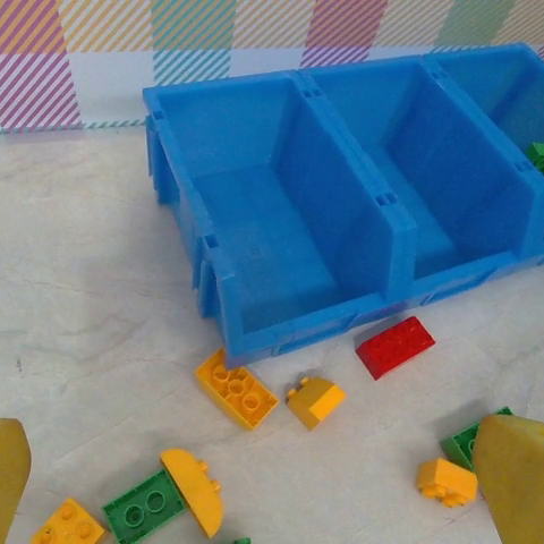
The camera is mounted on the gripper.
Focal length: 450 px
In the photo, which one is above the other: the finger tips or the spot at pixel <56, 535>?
the finger tips
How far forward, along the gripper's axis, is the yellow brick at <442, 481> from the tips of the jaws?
approx. 15.6 centimetres
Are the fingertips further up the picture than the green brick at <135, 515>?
yes
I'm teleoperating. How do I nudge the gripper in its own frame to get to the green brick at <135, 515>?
7.6 centimetres to the left, 20.7 centimetres down and 13.0 centimetres forward
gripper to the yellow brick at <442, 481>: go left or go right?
right
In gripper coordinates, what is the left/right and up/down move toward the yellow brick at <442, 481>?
14.4 centimetres to the right and 20.7 centimetres down
